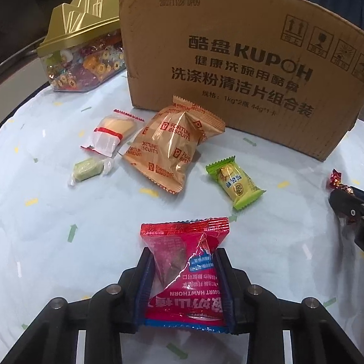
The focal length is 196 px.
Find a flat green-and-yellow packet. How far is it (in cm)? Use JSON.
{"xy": [234, 184], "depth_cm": 14.3}
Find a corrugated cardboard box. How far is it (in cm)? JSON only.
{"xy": [249, 66], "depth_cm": 12.5}
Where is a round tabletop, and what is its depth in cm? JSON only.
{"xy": [27, 242], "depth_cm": 12.6}
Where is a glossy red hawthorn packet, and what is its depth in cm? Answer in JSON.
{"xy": [186, 273], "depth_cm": 8.8}
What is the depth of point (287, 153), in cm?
17.9
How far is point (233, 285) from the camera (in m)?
0.08
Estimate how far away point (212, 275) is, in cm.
9.0
